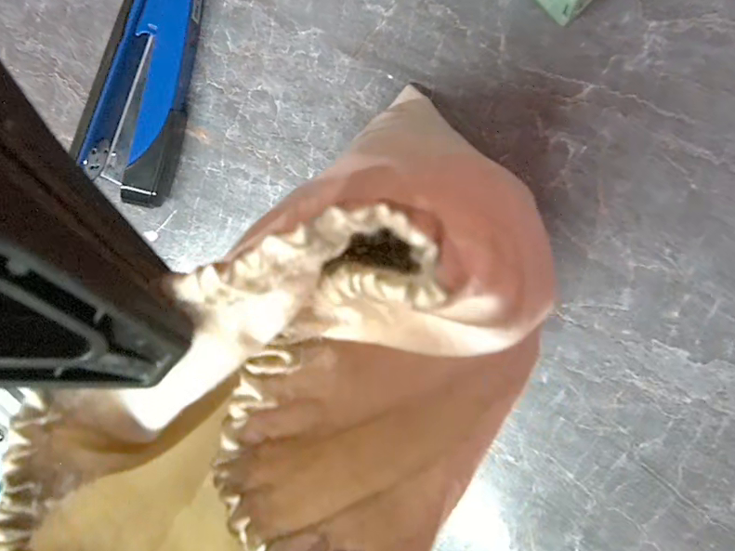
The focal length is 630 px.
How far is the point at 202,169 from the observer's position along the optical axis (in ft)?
1.360

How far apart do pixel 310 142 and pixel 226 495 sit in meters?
0.304

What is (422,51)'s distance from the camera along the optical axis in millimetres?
377

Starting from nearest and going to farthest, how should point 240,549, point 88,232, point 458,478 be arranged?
1. point 88,232
2. point 240,549
3. point 458,478

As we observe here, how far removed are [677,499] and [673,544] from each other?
0.084 ft

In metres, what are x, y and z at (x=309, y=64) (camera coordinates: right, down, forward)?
(-0.038, -0.126, 0.391)

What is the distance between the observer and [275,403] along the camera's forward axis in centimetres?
12.3

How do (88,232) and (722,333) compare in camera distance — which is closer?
(88,232)

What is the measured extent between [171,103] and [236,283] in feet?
1.066

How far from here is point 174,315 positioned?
0.332 feet

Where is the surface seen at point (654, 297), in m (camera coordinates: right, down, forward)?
(0.162, 0.011, 0.370)

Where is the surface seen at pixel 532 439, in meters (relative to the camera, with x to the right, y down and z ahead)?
(0.099, 0.091, 0.395)

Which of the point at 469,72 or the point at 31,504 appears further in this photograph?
the point at 469,72

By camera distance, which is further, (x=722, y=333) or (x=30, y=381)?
(x=722, y=333)

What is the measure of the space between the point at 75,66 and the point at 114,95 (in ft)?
0.220

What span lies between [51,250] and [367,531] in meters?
0.081

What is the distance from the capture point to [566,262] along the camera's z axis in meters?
0.377

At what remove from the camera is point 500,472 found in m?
0.402

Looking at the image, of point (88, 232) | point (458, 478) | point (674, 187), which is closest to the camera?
point (88, 232)

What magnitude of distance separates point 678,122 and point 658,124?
1.0 centimetres

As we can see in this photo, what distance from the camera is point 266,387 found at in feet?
0.398

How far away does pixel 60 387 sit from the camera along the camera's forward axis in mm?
103

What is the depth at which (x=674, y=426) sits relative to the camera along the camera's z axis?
1.240 feet
